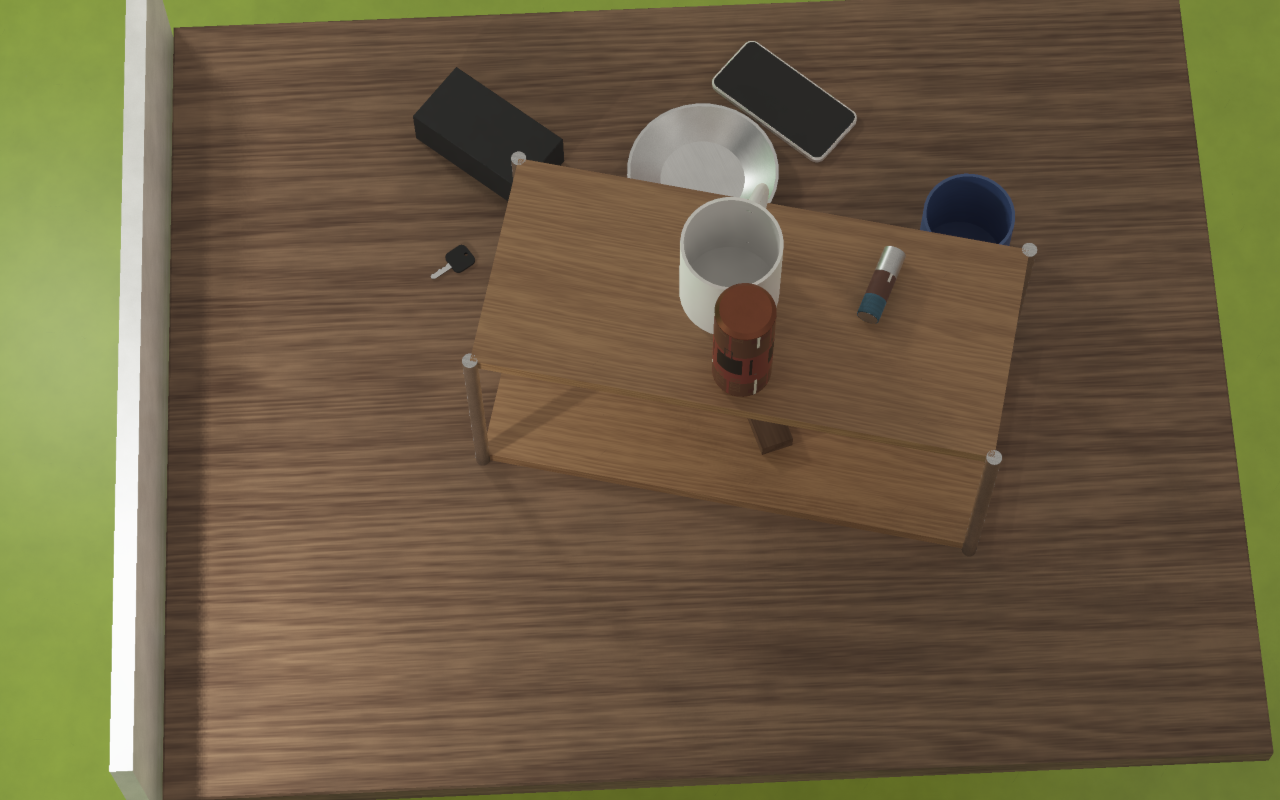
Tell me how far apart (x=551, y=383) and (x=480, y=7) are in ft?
3.744

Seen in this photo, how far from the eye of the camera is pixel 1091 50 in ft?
10.453

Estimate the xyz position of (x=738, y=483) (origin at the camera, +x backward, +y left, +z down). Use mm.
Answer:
(-2992, -94, 80)

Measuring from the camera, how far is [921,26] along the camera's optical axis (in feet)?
10.491

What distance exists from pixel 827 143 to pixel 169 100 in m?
0.669

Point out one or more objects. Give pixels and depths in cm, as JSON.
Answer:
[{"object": "box", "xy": [482, 132], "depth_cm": 309.8}, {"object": "mug", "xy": [728, 252], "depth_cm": 283.3}]

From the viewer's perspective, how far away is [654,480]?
2994mm

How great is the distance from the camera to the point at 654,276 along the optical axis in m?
2.828

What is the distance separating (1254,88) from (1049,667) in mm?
1313

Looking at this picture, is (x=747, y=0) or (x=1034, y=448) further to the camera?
(x=747, y=0)

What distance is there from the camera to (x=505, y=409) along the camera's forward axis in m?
3.022

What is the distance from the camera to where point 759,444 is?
2997mm

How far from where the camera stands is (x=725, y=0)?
159.77 inches

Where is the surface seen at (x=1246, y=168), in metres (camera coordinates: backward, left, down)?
(-3.962, -0.765, -0.292)

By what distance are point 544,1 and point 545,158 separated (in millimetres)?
1011

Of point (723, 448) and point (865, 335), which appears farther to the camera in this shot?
point (723, 448)

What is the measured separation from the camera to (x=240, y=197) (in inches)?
123.09
